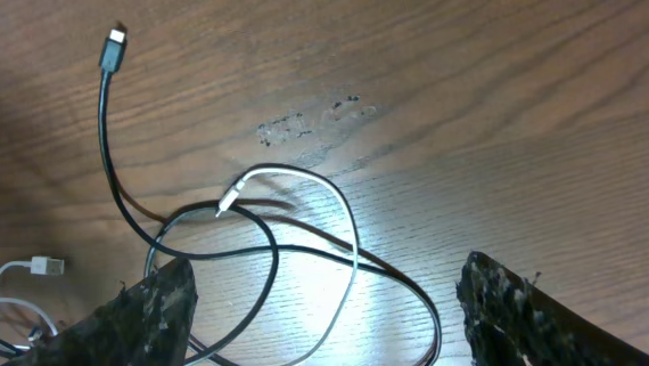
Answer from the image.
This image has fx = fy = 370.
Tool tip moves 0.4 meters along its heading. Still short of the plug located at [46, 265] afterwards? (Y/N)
N.
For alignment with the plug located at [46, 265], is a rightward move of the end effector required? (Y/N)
N.
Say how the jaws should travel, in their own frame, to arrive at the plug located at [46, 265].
Left 0.232 meters / down 0.138 meters / forward 0.170 meters.
